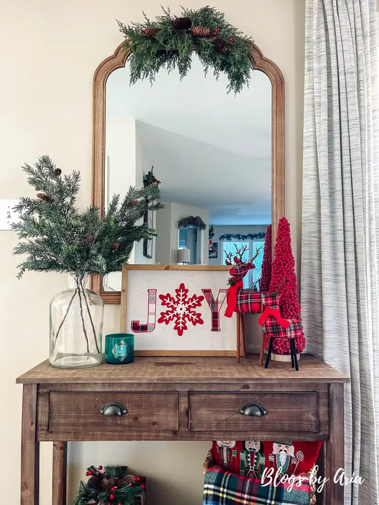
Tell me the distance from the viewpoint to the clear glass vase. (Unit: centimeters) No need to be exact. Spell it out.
one hundred seventy-five centimetres
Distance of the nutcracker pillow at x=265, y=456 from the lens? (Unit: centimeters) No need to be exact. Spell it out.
one hundred eighty-one centimetres
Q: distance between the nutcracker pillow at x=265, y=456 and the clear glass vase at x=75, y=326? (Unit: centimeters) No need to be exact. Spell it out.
seventy-five centimetres
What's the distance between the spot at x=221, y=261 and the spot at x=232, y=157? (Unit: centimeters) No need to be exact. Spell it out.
thirty-seven centimetres
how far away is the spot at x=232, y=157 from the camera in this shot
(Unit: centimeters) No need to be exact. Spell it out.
one hundred ninety-six centimetres
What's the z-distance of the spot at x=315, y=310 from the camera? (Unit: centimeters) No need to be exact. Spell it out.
one hundred ninety-one centimetres
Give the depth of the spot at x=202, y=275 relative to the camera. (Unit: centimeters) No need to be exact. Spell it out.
one hundred ninety-two centimetres
